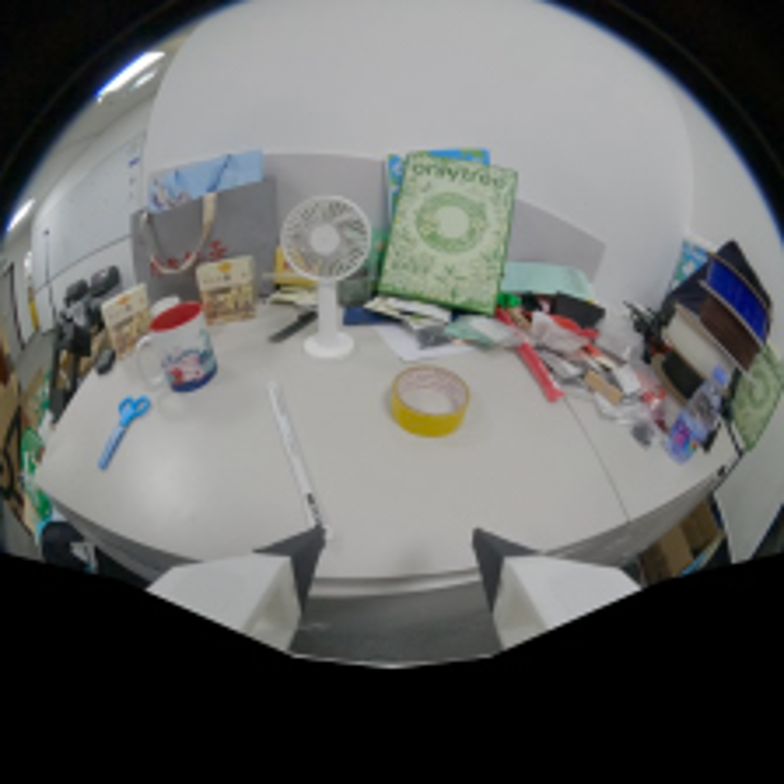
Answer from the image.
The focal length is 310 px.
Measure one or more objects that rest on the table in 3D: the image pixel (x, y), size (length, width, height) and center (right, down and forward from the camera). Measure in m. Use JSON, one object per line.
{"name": "yellow tape roll", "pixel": [428, 400], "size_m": [0.094, 0.084, 0.031], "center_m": [0.041, 0.008, 0.335]}

